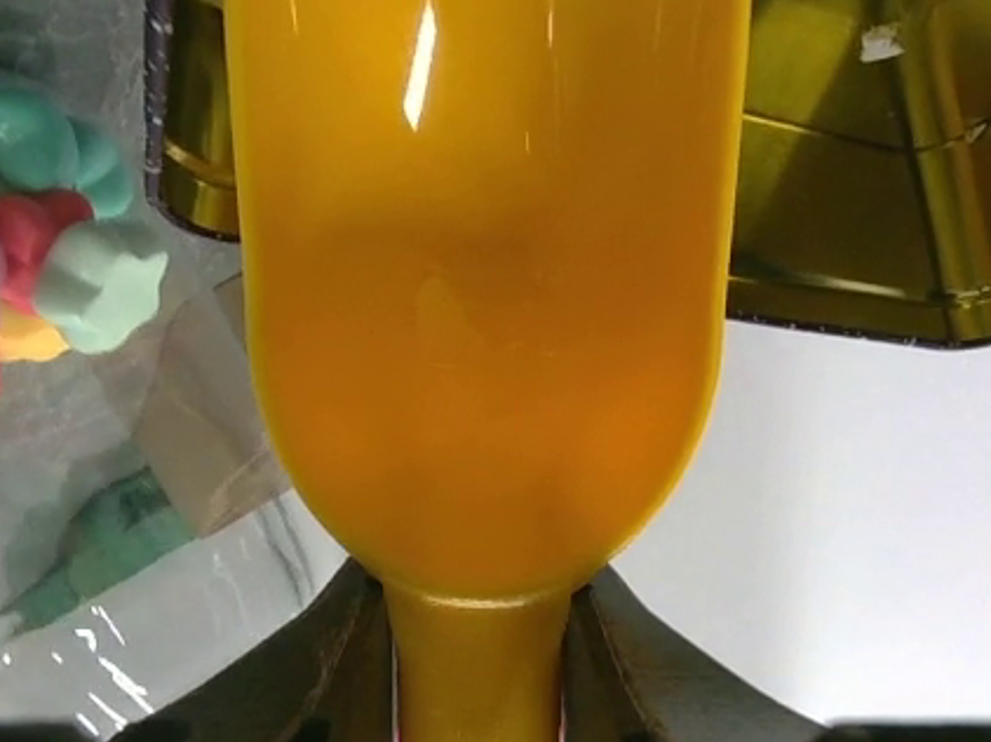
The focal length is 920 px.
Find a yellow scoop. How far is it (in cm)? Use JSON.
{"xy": [484, 184], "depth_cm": 9.8}
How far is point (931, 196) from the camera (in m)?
0.20
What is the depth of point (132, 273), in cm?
15.0
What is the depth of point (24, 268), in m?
0.14
